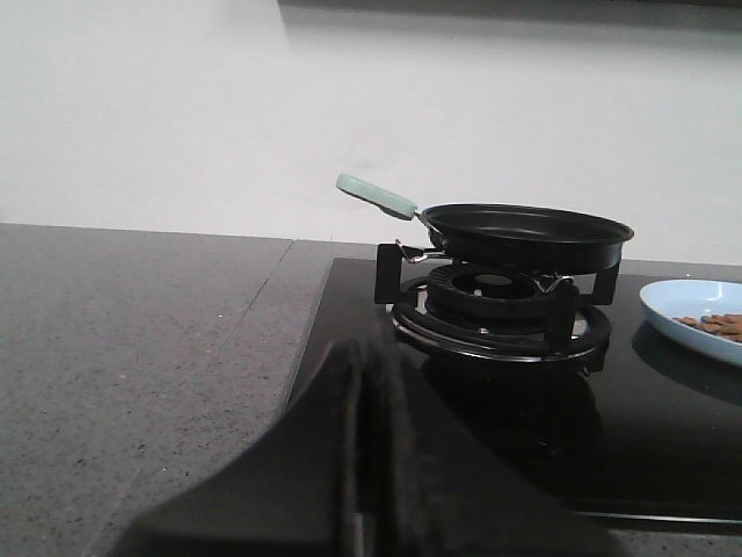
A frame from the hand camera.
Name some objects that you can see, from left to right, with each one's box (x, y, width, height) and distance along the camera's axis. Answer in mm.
black gas stove: [115, 245, 627, 312], 475 mm
black frying pan: [337, 175, 296, 99], 399 mm
light blue plate: [640, 280, 102, 86], 494 mm
brown food piece: [698, 323, 24, 11], 456 mm

